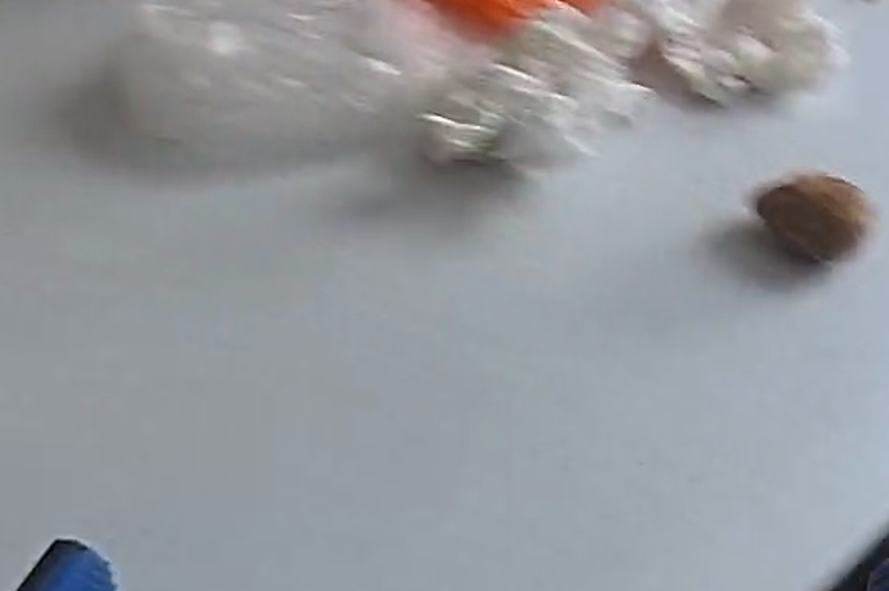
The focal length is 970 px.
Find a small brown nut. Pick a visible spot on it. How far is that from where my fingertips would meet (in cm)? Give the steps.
Where the fingertips would meet: at (485, 560), depth ≈ 13.1 cm
Small brown nut: at (815, 214), depth ≈ 30.6 cm
Ahead = object depth - fingertip depth = 30.6 - 13.1 = 17.5 cm
Right of the fingertips ≈ 10.8 cm
Down from the fingertips ≈ -6.5 cm
Straight-line distance = √(ahead² + right² + down²) = √(17.5² + 10.8² + (-6.5)²) = 21.6 cm
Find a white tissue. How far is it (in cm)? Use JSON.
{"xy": [754, 30], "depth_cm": 37.9}
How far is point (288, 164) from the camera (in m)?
0.352
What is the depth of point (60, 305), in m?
0.311
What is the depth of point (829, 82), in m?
0.382
